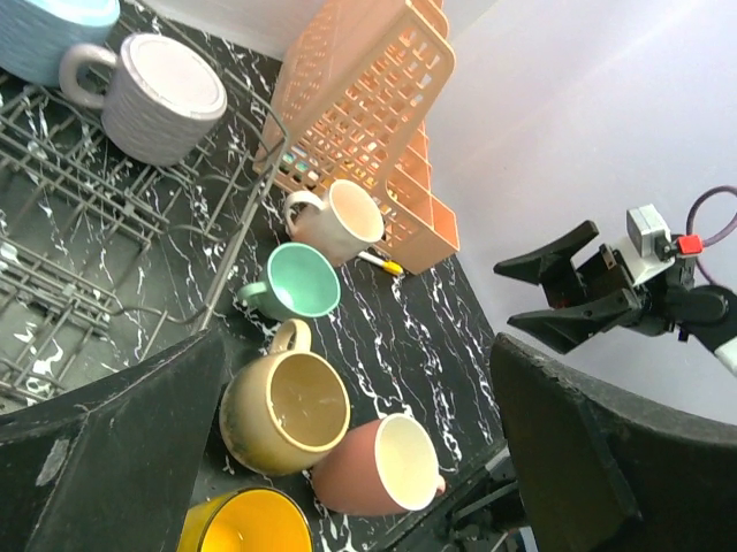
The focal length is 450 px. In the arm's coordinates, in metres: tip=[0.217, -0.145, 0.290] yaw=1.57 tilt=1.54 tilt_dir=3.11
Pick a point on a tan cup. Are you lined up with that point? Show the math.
Tan cup: pixel (285, 407)
Where the gripper would land if it went straight down: (77, 481)
Offset right in the picture ≈ 0.139 m
Offset up in the picture ≈ 0.083 m
Picture right, in the arm's axes = (cos(yaw), sin(yaw)) = (cos(1.57), sin(1.57)) = (0.001, 1.000)
Picture up, in the arm's axes = (-sin(yaw), cos(yaw)) = (-1.000, 0.001)
Move = offset right · picture right + offset up · picture up = 0.139 · (0.001, 1.000) + 0.083 · (-1.000, 0.001) = (-0.083, 0.139) m
New position = tip + move = (0.217, -0.145) + (-0.083, 0.139) = (0.134, -0.006) m
Distance to move = √((-0.083)² + 0.139²) = 0.162 m
Lined up (within 0.02 m)? 0.162 ≥ 0.02, so no
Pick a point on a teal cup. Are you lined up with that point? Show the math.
Teal cup: pixel (297, 286)
Where the gripper would land if it went straight down: (77, 481)
Offset right in the picture ≈ 0.147 m
Offset up in the picture ≈ 0.233 m
Picture right, in the arm's axes = (cos(yaw), sin(yaw)) = (cos(1.57), sin(1.57)) = (0.001, 1.000)
Picture up, in the arm's axes = (-sin(yaw), cos(yaw)) = (-1.000, 0.001)
Move = offset right · picture right + offset up · picture up = 0.147 · (0.001, 1.000) + 0.233 · (-1.000, 0.001) = (-0.233, 0.147) m
New position = tip + move = (0.217, -0.145) + (-0.233, 0.147) = (-0.016, 0.002) m
Distance to move = √((-0.233)² + 0.147²) = 0.275 m
Lined up (within 0.02 m)? 0.275 ≥ 0.02, so no
